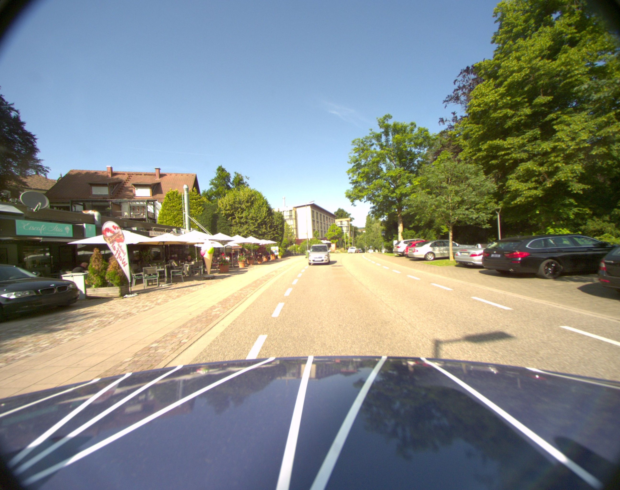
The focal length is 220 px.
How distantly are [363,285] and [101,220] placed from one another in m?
18.7

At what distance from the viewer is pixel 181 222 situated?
27.6 meters

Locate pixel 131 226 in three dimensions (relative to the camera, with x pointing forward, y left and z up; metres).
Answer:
(18.07, 14.87, 1.76)

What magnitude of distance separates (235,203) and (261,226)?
4.58m

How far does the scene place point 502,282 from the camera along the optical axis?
7.96 metres

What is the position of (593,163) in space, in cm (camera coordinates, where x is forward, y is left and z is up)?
(1586, -2053, 609)

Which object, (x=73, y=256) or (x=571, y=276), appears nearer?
(x=571, y=276)

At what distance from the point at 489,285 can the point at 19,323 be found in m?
14.0

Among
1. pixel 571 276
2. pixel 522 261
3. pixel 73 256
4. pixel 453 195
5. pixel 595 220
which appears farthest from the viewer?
pixel 595 220

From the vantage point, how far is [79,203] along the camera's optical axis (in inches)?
1137

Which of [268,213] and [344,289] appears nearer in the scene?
[344,289]

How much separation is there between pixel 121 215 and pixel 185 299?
3460cm

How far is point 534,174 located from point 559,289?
13.7m

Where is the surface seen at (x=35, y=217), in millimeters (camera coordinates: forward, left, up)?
(11861, 14992, 1627)

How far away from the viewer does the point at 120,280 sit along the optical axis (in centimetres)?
766

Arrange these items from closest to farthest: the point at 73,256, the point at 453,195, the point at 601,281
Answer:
the point at 601,281 → the point at 453,195 → the point at 73,256

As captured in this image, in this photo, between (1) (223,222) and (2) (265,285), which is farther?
(1) (223,222)

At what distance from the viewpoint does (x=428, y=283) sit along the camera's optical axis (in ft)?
28.3

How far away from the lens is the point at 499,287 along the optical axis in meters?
7.32

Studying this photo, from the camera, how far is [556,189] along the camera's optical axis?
56.5 ft

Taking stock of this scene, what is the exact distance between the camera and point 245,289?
8639mm

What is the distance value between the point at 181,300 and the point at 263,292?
277cm

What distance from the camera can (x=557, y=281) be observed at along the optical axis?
7450mm
